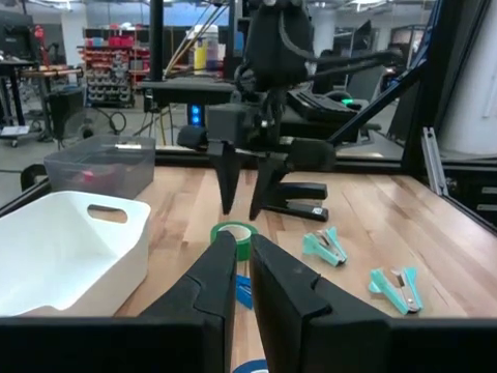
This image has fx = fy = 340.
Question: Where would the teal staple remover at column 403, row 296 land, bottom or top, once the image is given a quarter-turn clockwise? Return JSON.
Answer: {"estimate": "bottom"}

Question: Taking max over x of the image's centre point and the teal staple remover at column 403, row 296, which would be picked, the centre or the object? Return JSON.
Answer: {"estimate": "the object"}

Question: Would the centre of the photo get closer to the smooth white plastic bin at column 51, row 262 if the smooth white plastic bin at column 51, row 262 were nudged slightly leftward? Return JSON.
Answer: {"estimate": "no"}

